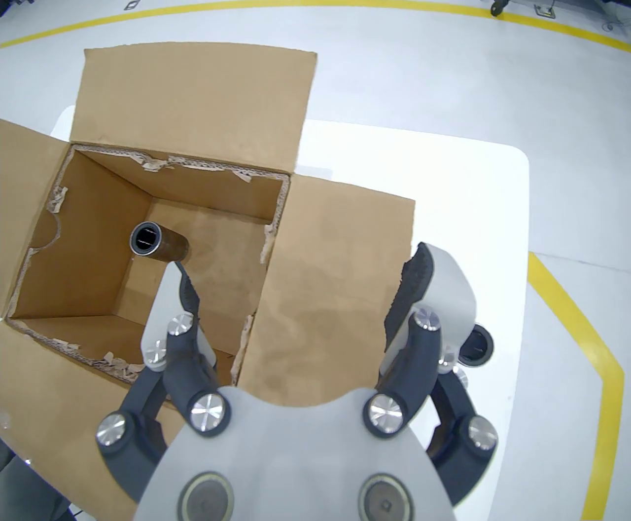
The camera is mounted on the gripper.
> Turning the camera which way, left or right, would fail to move the boxed cylinder at 157,244 toward the centre of the frame?
right
> If the robot grabbed the boxed cylinder at 157,244 when it meant to grab the loose cylinder at 477,349, did it err to the left or right?
left
> If the photo were a map with north at the top, would the loose cylinder at 477,349 be north of the boxed cylinder at 157,244?
no
> Rotating the picture 90 degrees counterclockwise, which would sit farther left, the boxed cylinder at 157,244 or the loose cylinder at 477,349?
the boxed cylinder
